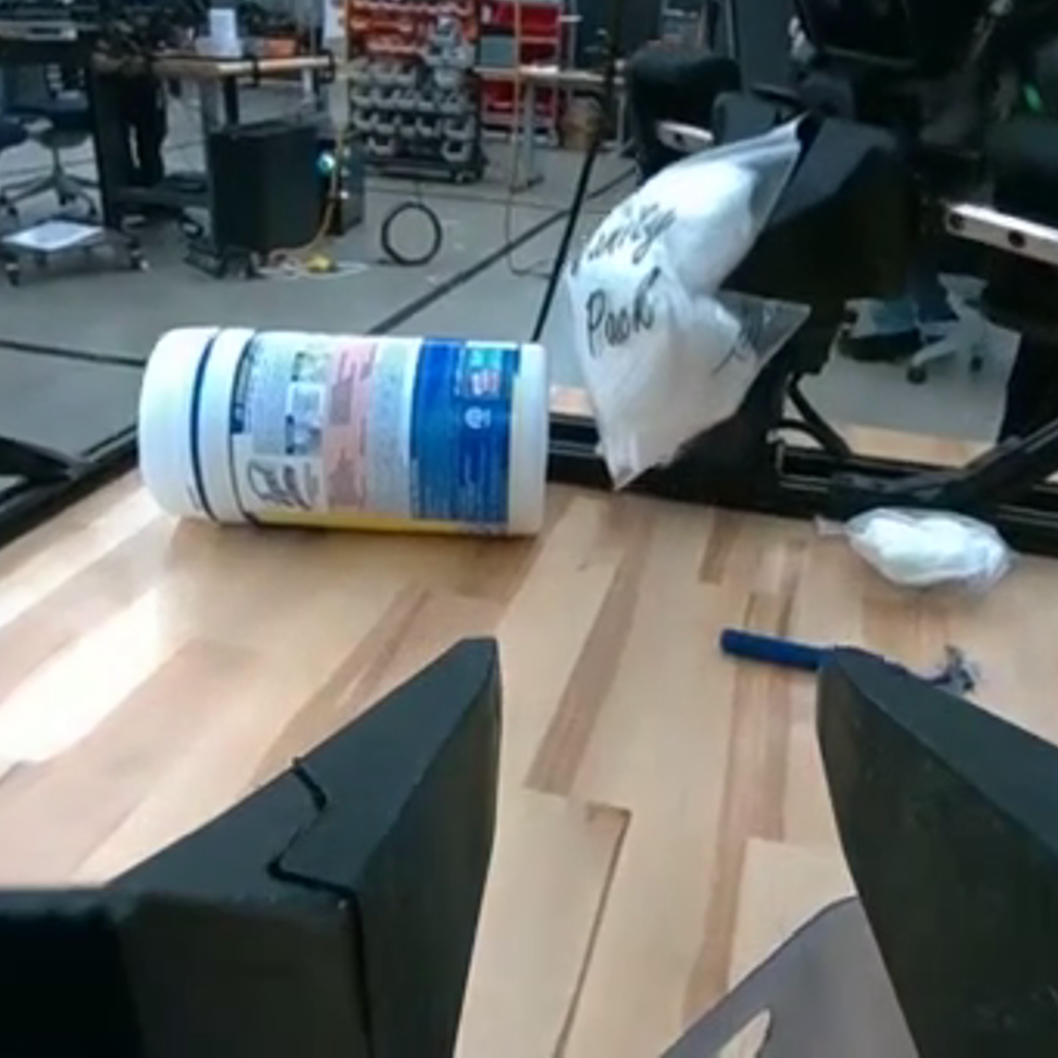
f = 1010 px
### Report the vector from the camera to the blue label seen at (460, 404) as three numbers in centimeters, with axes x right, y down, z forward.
-5.6, -5.3, 51.5

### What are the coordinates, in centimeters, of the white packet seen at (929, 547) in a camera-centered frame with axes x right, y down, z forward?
18.7, 2.0, 52.4

